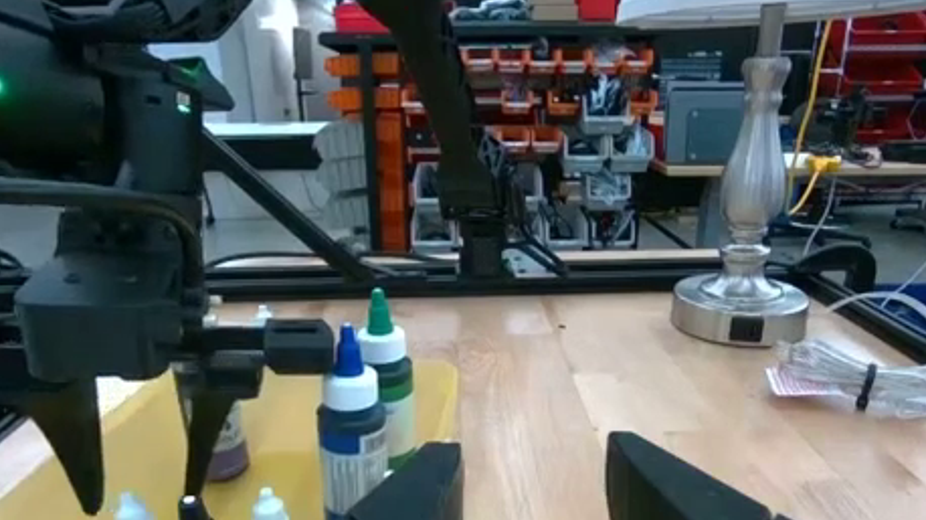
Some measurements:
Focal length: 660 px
### How much lateral travel brings the tool tip in line with the green-tipped bottle at (381, 338)?
Left: 6.2 cm

### How far forward of the tool tip is the green-tipped bottle at (381, 338), along the tool axis?
24.7 cm

### Do you know how far the fingertips are from the blue-tipped bottle at (350, 413)?
21.3 cm

